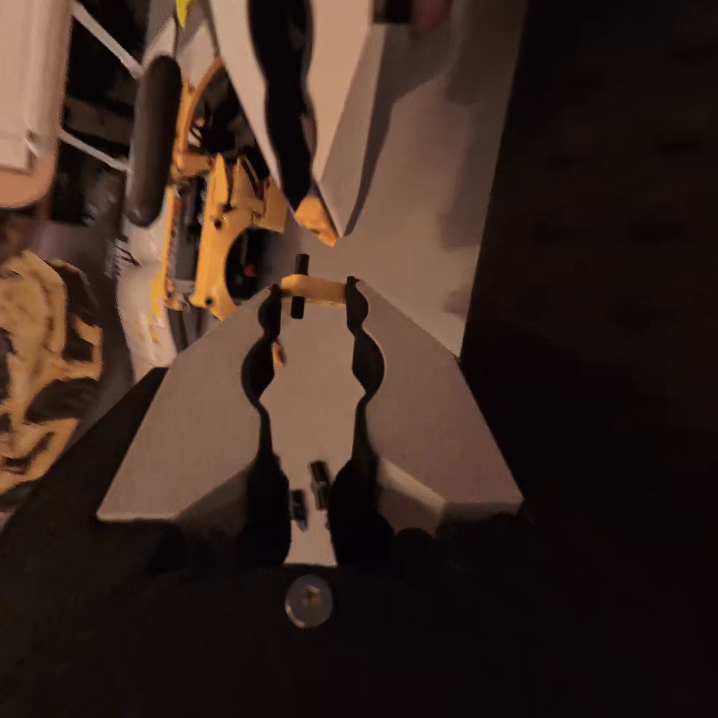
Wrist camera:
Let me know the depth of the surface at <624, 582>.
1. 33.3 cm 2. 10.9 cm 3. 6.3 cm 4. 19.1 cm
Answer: 3
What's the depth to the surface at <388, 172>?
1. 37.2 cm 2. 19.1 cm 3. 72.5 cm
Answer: 2
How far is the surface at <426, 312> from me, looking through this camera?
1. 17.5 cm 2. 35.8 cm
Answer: 1
